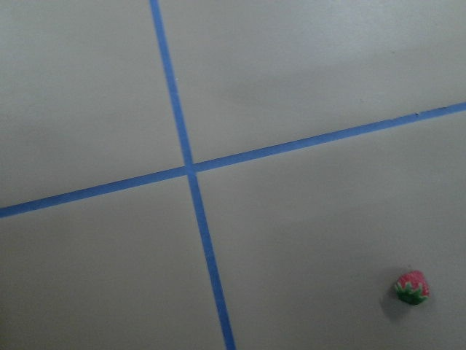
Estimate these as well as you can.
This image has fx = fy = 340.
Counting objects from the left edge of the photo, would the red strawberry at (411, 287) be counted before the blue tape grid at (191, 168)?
no
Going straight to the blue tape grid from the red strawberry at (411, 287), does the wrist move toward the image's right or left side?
left
